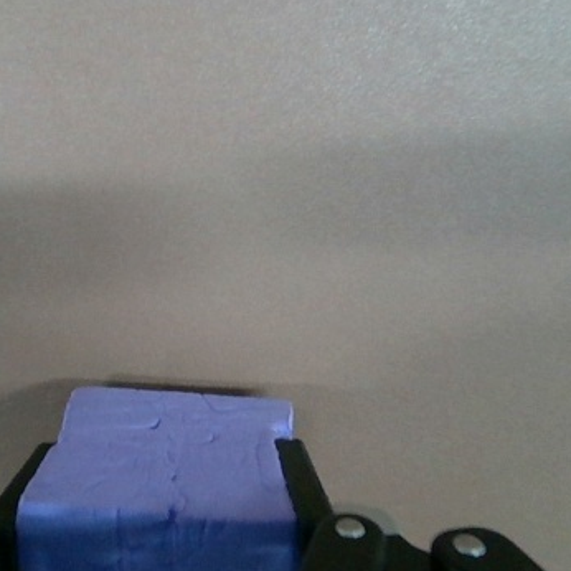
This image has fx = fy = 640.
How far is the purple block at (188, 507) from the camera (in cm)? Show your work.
True size ≈ 5.1 cm
Edge pixels: (18, 507), (291, 507)
Size in pixels = 291 - 18 = 273 px
Distance from the camera = focal length × true size / size in pixels = 640 × 5.1 / 273 = 12.0 cm
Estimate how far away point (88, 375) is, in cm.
18.3
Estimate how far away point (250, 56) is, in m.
0.170
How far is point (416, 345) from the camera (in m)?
0.185
